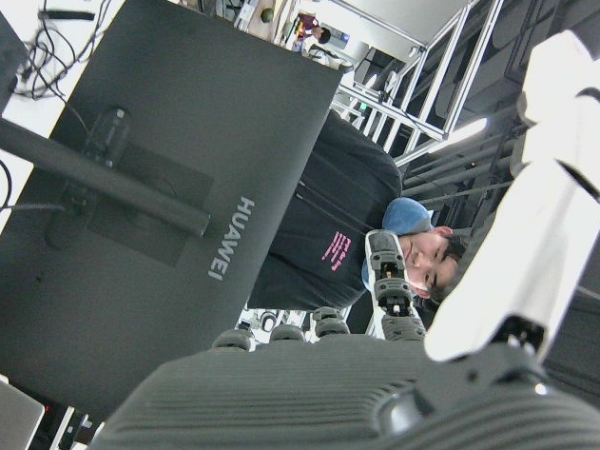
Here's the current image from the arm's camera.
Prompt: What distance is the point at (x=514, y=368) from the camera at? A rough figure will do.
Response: 7 cm.

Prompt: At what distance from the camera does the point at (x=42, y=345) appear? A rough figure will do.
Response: 54 cm.

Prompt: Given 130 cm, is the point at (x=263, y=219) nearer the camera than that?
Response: Yes.

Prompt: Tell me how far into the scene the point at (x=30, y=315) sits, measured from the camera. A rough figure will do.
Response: 54 cm.

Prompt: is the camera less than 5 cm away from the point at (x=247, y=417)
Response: No.

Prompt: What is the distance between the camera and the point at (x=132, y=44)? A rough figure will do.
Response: 59 cm.

